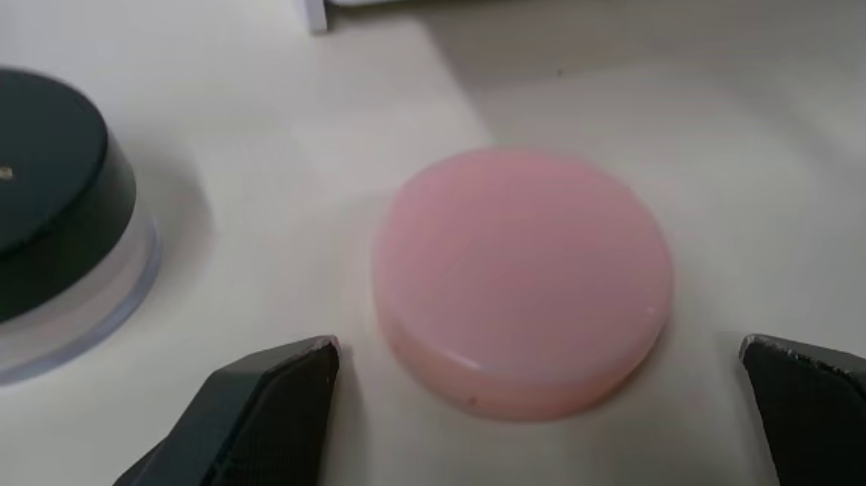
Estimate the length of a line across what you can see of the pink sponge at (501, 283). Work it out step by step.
True size ≈ 5.1 cm
Edge pixels: (374, 275), (670, 294)
Size in the image = √((670 − 374)² + (294 − 275)²) = 297 px
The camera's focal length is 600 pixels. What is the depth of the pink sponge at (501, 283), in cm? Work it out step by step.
Depth = focal length × true size ÷ size in the image = 600 × 5.1 ÷ 297 = 10.3 cm
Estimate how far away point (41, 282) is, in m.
0.09
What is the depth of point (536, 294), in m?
0.10
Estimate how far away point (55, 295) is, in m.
0.09
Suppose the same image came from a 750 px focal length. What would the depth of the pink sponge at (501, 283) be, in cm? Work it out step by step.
Depth = focal length × true size ÷ size in the image = 750 × 5.1 ÷ 297 = 12.9 cm
